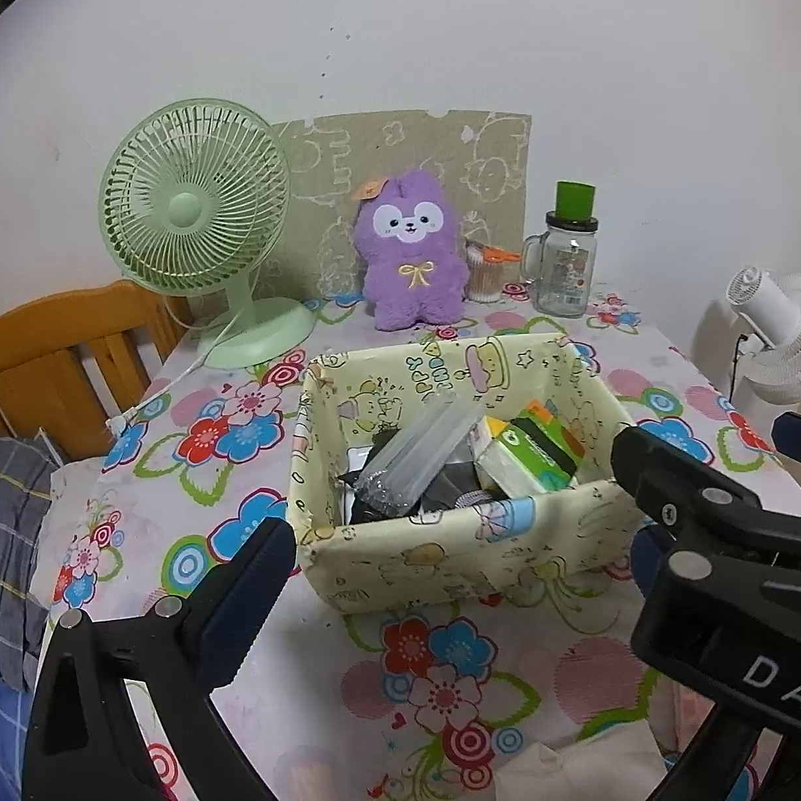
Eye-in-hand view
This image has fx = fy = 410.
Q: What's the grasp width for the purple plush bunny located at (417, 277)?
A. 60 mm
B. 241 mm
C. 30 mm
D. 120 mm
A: D
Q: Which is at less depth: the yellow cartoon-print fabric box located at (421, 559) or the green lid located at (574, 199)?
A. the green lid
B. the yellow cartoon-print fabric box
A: B
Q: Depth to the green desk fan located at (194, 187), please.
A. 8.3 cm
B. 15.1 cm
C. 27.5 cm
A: C
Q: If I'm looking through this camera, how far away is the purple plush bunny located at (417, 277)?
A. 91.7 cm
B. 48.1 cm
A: B
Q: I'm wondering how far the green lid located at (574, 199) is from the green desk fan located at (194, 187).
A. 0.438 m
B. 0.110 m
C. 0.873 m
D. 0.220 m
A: A
